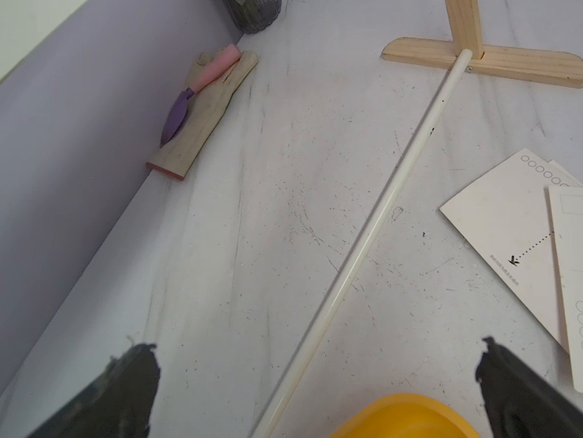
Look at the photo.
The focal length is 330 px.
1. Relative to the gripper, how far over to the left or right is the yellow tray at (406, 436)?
Right by 6.2 cm.
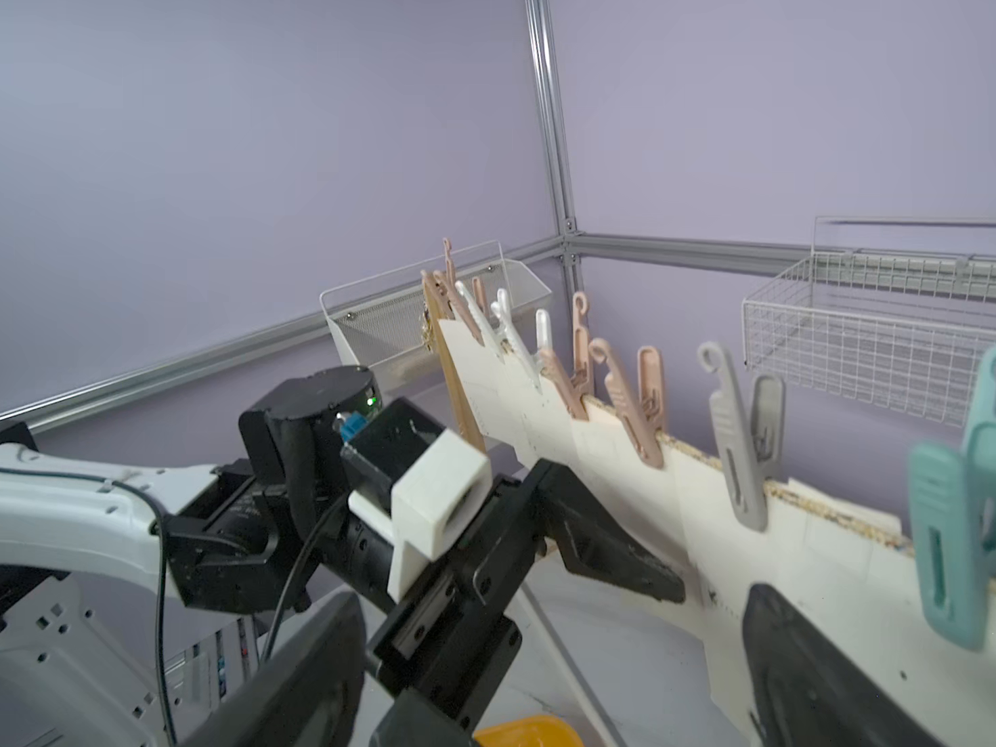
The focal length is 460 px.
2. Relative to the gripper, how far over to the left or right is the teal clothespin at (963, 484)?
Right by 10.3 cm.
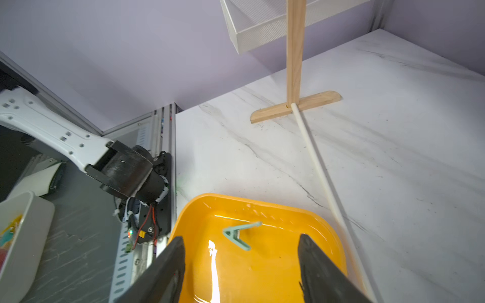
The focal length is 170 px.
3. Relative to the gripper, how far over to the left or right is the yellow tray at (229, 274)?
Left by 1.7 cm.
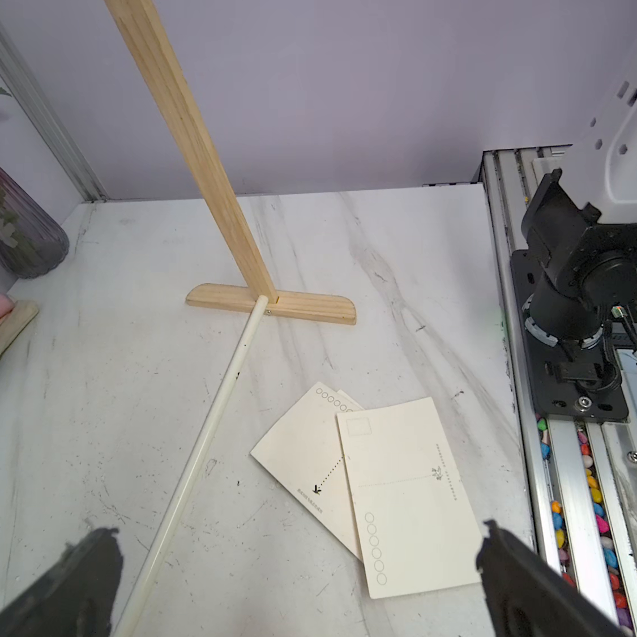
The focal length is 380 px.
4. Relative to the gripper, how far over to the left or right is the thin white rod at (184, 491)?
Left by 11.0 cm.
